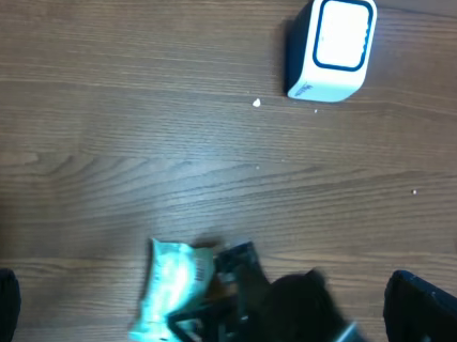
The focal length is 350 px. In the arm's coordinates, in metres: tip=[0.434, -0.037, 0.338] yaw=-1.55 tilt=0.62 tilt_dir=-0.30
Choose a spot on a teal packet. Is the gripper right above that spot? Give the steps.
Teal packet: at (182, 266)
Going straight down, the gripper lands at: (133, 227)
Offset right in the image ~ 0.056 m
Offset up in the image ~ -0.043 m
Image right, in the arm's axes = (cos(yaw), sin(yaw)) = (cos(-1.55), sin(-1.55)) = (0.021, -1.000)
Image up, in the arm's axes = (-sin(yaw), cos(yaw)) = (1.000, 0.021)
Move = offset right * image right + offset up * image up = 0.056 * (0.021, -1.000) + (-0.043) * (1.000, 0.021) = (-0.042, -0.057) m
Goal = tip + move = (0.434, -0.037) + (-0.042, -0.057) = (0.392, -0.094) m
Distance to move = sqrt((-0.042)**2 + (-0.057)**2) = 0.071 m
Lined up (within 0.02 m)? 0.071 >= 0.02, so no
